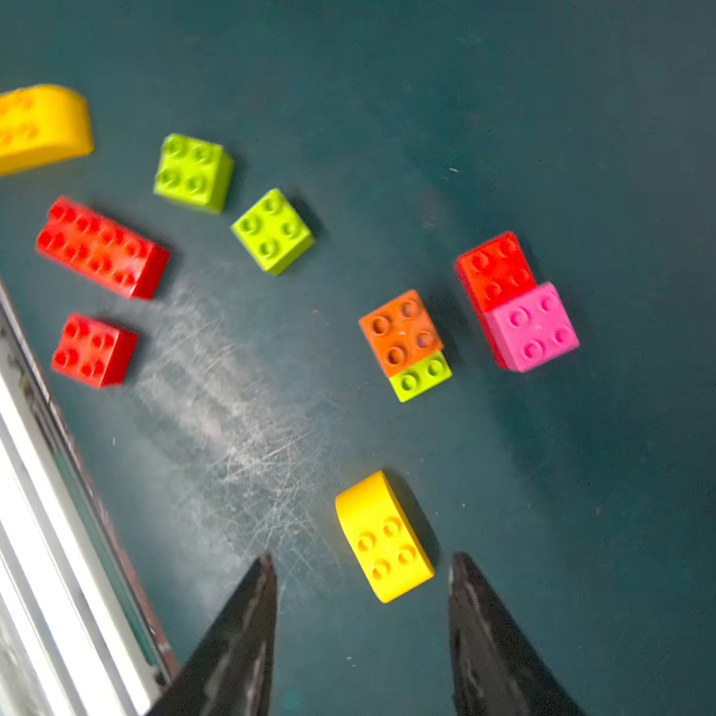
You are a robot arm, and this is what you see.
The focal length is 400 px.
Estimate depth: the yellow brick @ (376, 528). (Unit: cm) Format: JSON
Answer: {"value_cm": 22.6}
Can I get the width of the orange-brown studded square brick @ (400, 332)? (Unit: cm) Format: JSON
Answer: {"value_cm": 3.4}
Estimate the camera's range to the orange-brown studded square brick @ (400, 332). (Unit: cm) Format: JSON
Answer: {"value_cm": 21.6}
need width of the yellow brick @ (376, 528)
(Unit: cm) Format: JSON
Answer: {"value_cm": 3.4}
